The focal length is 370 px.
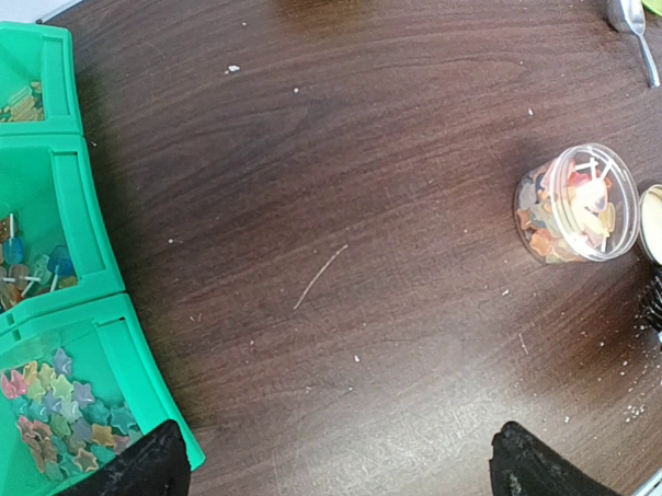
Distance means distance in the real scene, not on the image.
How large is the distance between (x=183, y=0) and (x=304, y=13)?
115 mm

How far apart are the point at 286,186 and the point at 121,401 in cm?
19.8

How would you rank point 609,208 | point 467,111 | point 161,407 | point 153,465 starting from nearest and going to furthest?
1. point 153,465
2. point 161,407
3. point 609,208
4. point 467,111

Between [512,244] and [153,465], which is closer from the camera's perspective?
[153,465]

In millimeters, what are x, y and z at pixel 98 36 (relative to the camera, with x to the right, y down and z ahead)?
(-218, -199, 260)

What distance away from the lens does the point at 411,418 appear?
0.239 metres

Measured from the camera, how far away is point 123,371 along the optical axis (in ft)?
0.621

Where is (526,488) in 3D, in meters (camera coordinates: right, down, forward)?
(0.044, 0.055, 0.063)

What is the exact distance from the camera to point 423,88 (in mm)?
271

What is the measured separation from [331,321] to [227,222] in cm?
9.8

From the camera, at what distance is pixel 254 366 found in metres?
0.237

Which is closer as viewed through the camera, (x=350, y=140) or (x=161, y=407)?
(x=161, y=407)

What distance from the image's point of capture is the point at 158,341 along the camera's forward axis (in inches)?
9.22

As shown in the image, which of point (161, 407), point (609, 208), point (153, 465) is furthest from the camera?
point (609, 208)

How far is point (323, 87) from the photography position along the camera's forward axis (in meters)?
0.265

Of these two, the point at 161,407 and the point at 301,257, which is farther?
the point at 301,257

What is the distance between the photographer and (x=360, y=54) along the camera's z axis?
0.271 m

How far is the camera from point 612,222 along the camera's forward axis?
0.216 m

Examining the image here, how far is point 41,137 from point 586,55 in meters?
0.499

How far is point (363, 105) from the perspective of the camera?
265 millimetres

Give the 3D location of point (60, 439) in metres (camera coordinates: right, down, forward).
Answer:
(-0.213, 0.149, 0.209)

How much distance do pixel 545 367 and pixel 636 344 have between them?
11.9 centimetres

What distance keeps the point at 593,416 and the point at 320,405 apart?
24.5 centimetres
